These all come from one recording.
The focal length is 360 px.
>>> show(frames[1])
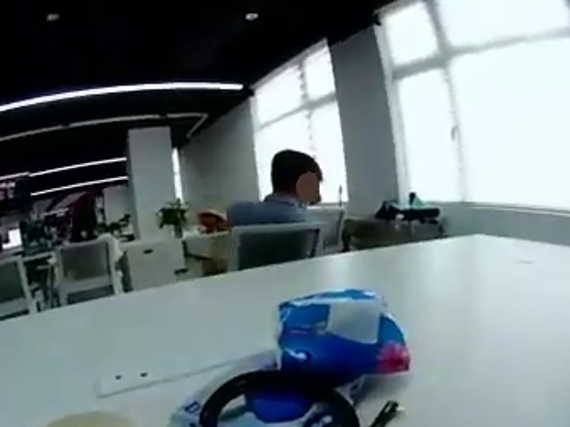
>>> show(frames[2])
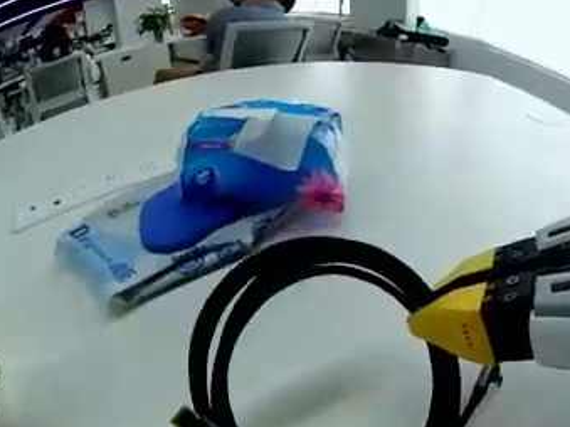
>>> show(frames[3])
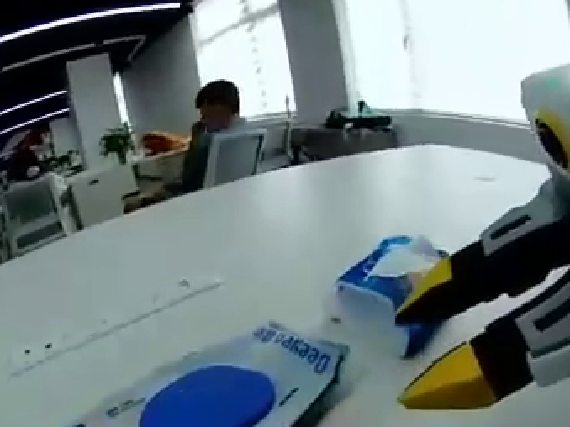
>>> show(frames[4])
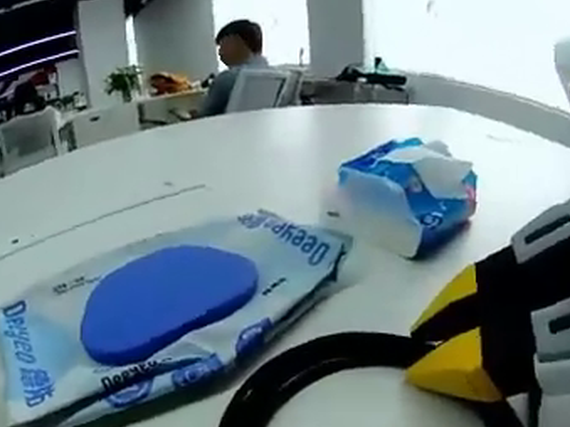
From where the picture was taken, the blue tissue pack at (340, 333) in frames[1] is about 1.1 ft away.
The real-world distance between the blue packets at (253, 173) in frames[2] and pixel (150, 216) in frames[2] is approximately 0.3 ft.
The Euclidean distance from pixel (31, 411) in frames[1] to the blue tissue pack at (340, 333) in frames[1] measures 1.2 ft.
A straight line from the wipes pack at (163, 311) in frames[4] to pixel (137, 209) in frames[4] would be 0.7 ft long.
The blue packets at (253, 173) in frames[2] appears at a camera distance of 0.9 ft.
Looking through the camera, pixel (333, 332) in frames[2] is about 0.7 ft away.
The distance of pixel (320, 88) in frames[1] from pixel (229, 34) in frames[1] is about 4.3 ft.
